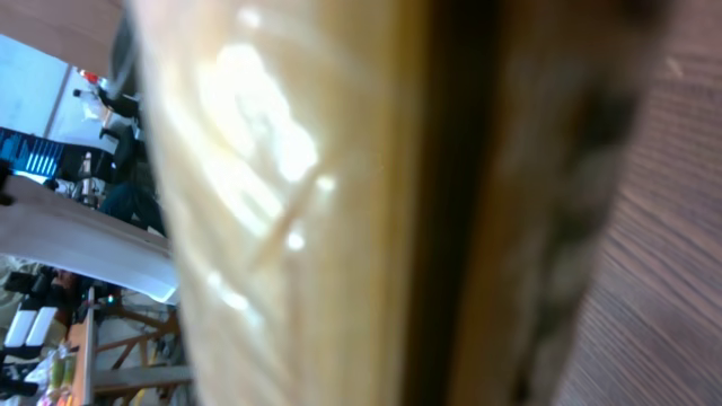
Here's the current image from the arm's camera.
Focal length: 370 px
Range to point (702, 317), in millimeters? Seen from the camera, point (702, 317) lies at a depth of 244 millimeters.
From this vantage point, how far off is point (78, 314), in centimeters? In this image, the depth of point (78, 314) is roughly 155.4 centimeters.
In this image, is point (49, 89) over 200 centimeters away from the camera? Yes.
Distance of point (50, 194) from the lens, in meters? Seen from the camera, point (50, 194) lies at a depth of 0.348 meters.
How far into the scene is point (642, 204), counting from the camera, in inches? The camera is separated from point (642, 204) by 11.1 inches.
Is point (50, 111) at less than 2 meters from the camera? No.
